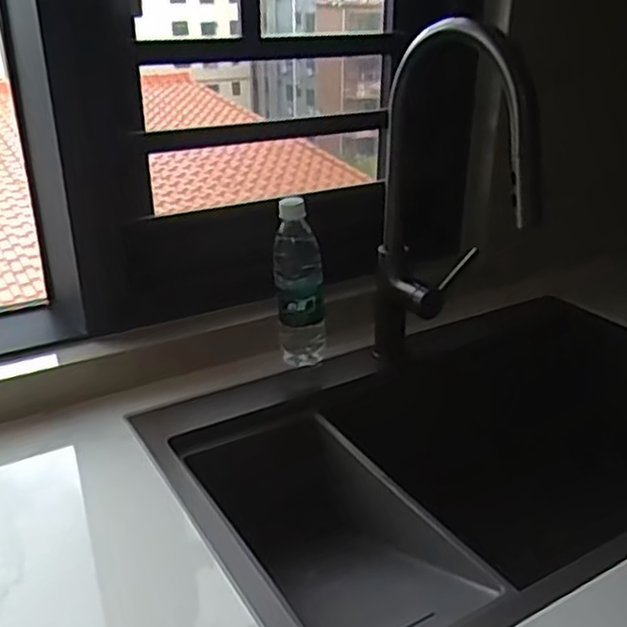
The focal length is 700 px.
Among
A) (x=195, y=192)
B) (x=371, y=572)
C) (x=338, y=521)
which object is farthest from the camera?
(x=195, y=192)

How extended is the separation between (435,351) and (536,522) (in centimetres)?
31.2

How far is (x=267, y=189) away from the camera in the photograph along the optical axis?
1.05 metres

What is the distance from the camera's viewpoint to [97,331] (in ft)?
2.85

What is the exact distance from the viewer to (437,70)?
0.93m

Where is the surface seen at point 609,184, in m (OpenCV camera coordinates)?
(0.474, -0.207, 1.122)

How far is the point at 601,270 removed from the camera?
1.20m

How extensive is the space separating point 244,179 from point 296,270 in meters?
0.26

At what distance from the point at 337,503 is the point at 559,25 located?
752 millimetres

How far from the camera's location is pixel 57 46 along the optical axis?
736 mm

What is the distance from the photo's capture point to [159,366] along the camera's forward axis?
0.89m

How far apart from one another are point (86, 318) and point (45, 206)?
0.14 m

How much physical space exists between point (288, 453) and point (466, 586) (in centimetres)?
28.5

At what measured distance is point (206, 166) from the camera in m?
1.12

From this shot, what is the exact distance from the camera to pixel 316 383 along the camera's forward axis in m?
0.97

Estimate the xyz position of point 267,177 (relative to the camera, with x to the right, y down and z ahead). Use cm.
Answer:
(-7.1, -20.7, 107.2)

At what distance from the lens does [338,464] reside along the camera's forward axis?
0.83 meters

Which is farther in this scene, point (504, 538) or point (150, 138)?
point (504, 538)

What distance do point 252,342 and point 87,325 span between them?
208 millimetres

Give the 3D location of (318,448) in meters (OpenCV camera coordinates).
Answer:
(0.006, 0.166, 0.857)

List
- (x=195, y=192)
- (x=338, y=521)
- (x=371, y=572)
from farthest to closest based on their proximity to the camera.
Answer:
(x=195, y=192) > (x=338, y=521) > (x=371, y=572)

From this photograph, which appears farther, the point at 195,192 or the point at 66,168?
the point at 195,192

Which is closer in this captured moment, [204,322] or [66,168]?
[66,168]
